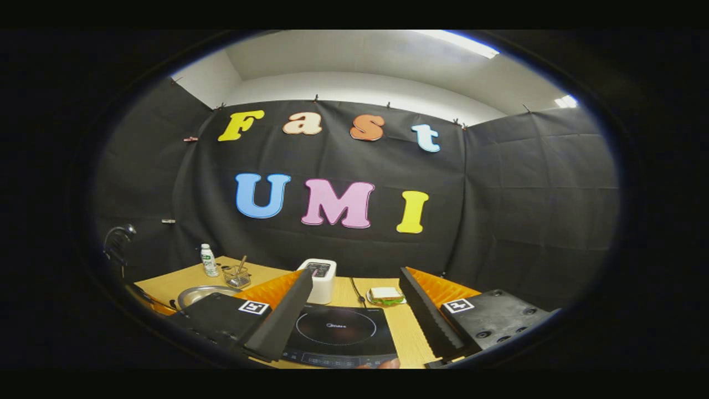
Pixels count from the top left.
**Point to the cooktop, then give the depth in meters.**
x=338, y=330, 0.333m

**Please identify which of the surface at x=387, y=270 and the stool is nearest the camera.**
I can't spot any stool.

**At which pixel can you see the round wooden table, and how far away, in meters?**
I can't tell, because I don't see any round wooden table.

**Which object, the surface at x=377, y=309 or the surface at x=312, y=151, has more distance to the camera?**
The surface at x=312, y=151 is farther.

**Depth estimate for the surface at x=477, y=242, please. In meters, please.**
Around 0.759m.

